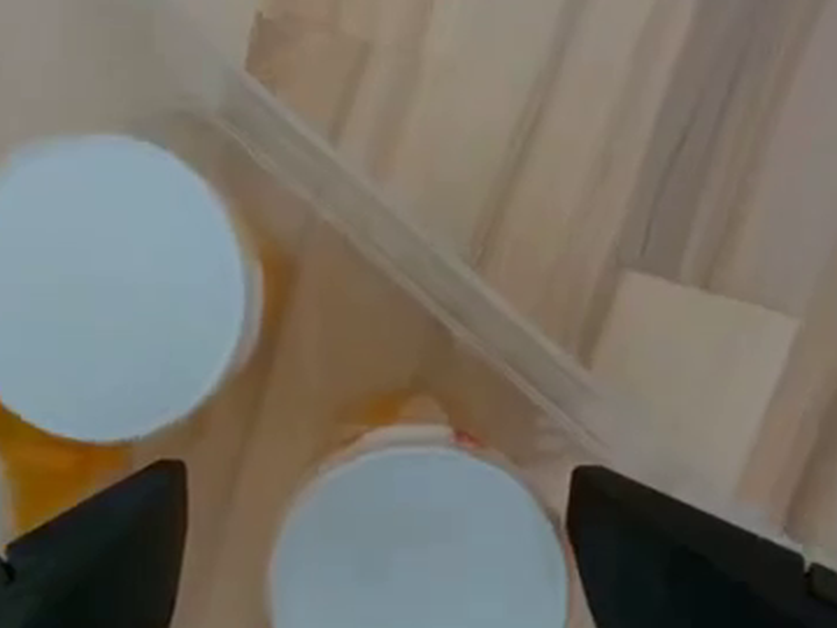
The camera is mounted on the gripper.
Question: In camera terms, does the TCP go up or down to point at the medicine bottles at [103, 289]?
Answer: Up.

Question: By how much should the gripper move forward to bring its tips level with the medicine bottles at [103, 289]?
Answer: Roughly 0.009 m.

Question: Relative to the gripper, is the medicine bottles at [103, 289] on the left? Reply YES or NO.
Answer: YES.

